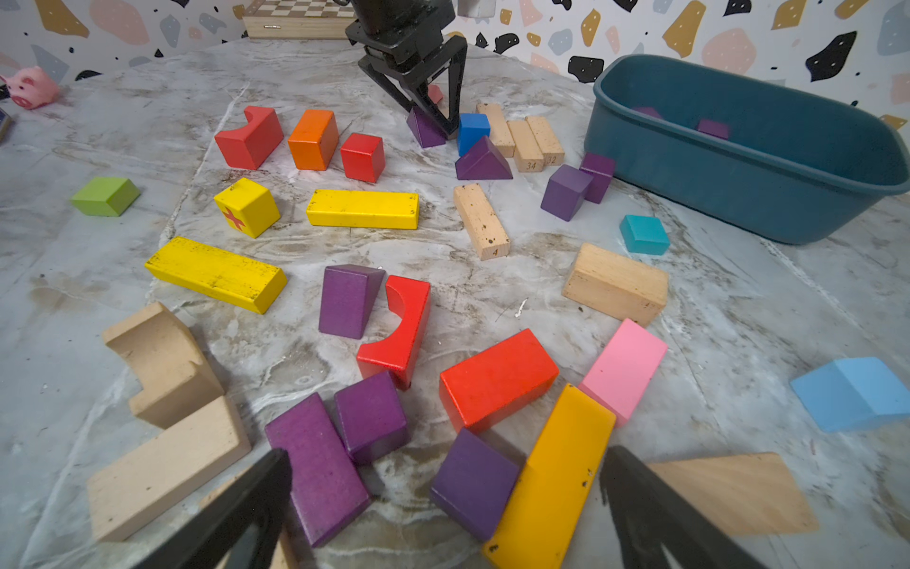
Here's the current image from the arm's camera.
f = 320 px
Annotating this image, I draw a line starting at the purple block at pixel (330, 496) and ending at the gripper. Does it head right or left? -> right
From the wrist camera's view, if the gripper slides left, is it moving away from or toward the purple block at pixel (330, 496)? -> toward
